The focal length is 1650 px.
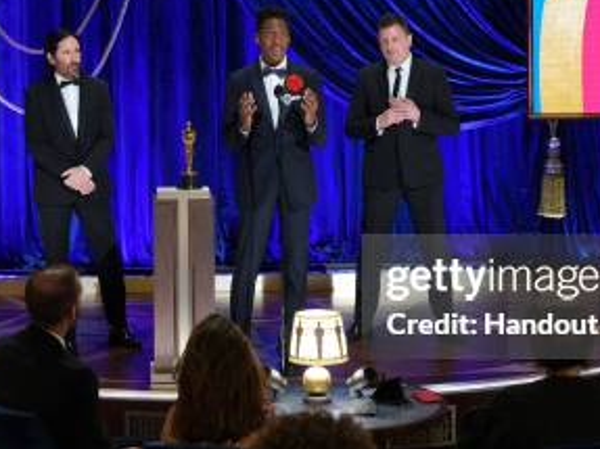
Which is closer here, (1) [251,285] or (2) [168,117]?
(1) [251,285]

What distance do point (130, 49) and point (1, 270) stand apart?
1.34 meters

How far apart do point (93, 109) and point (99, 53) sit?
2.06 m

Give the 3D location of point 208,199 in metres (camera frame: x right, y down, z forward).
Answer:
(-0.32, -0.09, 5.76)

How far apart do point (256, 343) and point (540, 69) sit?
221cm

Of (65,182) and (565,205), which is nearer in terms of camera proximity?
(65,182)

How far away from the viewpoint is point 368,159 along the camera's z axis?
6621mm

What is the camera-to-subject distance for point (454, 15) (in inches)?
337

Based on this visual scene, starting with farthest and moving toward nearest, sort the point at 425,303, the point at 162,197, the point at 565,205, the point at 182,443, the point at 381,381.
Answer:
the point at 565,205 → the point at 425,303 → the point at 162,197 → the point at 381,381 → the point at 182,443

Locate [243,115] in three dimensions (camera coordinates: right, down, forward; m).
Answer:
(-0.21, -0.40, 6.07)

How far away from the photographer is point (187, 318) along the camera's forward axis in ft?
18.9

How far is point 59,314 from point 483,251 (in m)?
4.53

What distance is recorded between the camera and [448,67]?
8602 millimetres

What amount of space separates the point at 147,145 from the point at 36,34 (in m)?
0.82

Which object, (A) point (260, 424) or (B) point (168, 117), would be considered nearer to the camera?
(A) point (260, 424)

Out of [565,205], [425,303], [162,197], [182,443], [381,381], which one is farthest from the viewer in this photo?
[565,205]

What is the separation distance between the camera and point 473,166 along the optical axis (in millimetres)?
8724

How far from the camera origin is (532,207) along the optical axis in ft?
28.7

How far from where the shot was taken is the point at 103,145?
6.63m

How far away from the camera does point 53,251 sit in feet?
21.3

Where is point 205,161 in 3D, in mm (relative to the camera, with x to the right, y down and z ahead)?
(-494, -329, 8670)

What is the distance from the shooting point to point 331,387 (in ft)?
16.0

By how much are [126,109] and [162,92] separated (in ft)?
0.68
